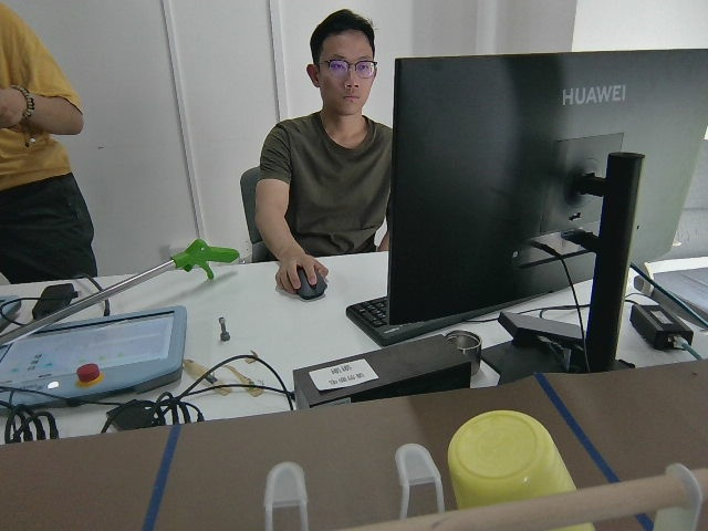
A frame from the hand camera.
From the lens, the spot at pixel (361, 168) is about 59.5 inches away.
A string stretched from the spot at pixel (282, 37) to the spot at pixel (361, 168) would measure 38.6 inches.
Measured from the camera, the closer of the spot at pixel (278, 278) and the spot at pixel (475, 462) is the spot at pixel (475, 462).
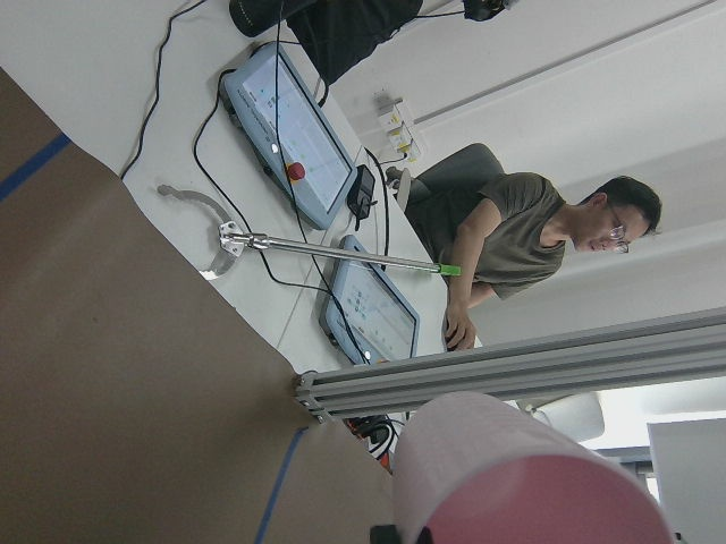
From the lens, the spot at pixel (142, 439) is about 17.9 inches away.
A string stretched from the spot at pixel (1, 200) to the spot at pixel (309, 277) would measure 21.0 inches.
Measured from the camera, the closer of the spot at pixel (309, 277) and the spot at pixel (495, 202) is the spot at pixel (309, 277).
